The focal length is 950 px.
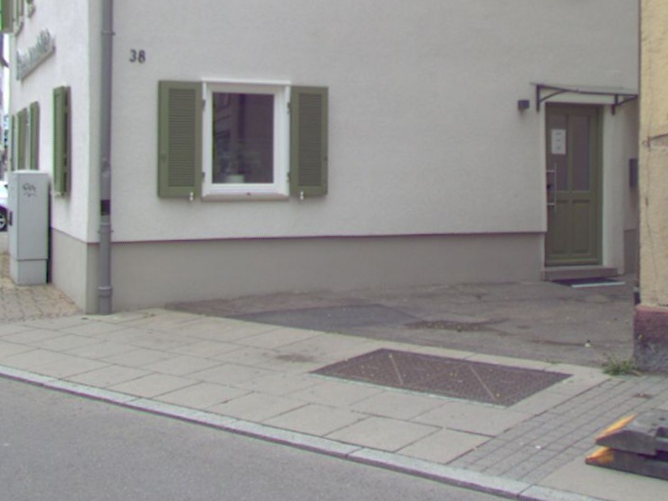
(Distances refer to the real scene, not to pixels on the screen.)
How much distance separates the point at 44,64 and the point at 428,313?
6.10 metres

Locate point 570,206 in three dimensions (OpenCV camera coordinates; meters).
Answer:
(2.97, -0.55, 11.96)

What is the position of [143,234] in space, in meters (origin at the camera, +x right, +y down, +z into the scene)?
(-1.93, -0.16, 9.67)

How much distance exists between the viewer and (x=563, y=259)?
12.0 meters

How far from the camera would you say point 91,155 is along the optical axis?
371 inches

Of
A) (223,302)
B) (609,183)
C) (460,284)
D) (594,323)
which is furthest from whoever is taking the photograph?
(609,183)

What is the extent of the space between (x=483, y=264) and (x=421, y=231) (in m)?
0.96

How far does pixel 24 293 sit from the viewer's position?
39.4 feet

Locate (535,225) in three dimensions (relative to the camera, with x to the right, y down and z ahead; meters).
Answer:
(2.44, -0.30, 11.56)

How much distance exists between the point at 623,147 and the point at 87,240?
6817 mm

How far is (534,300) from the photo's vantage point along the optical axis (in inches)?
434

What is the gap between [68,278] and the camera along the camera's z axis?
10981mm

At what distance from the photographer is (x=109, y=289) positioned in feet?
31.2

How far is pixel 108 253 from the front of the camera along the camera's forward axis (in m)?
9.45

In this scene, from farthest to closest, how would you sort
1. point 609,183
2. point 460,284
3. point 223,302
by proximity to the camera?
point 609,183 > point 460,284 > point 223,302

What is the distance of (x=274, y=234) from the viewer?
10.2 meters

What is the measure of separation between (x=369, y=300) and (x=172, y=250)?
2359 mm

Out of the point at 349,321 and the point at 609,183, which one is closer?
the point at 349,321

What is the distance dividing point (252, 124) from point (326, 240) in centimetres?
426

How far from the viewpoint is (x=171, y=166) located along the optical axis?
970 cm

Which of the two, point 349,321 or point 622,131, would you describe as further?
point 622,131

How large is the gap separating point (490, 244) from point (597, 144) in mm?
2086

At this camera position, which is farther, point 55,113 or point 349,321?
point 55,113
